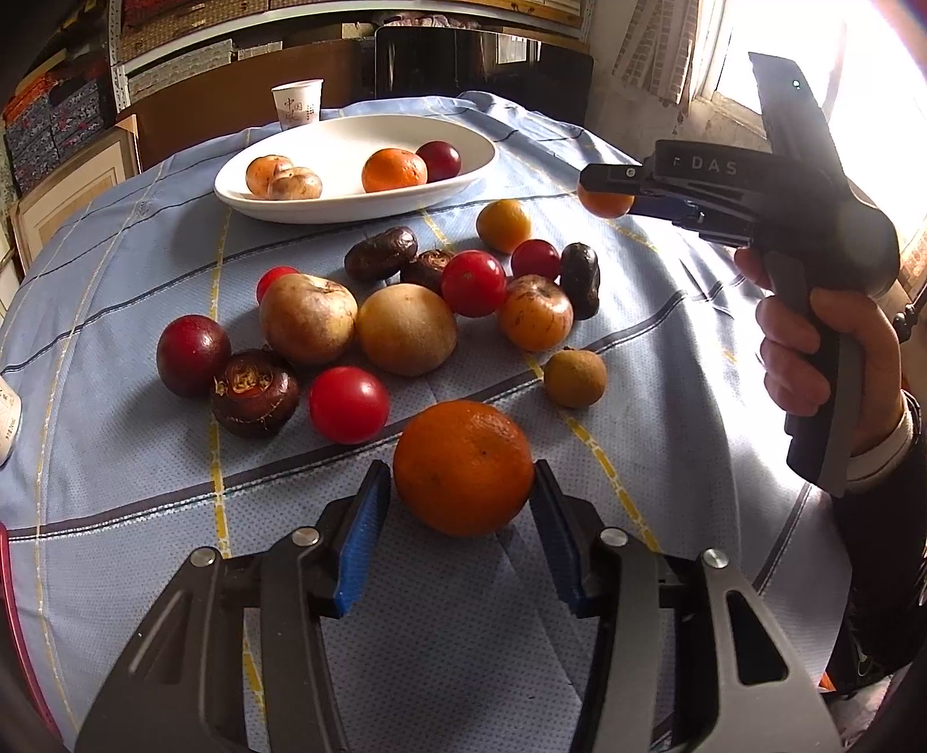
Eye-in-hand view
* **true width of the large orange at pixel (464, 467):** 4.5cm.
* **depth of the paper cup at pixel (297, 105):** 32.8cm.
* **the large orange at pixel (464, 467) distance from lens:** 10.1cm.
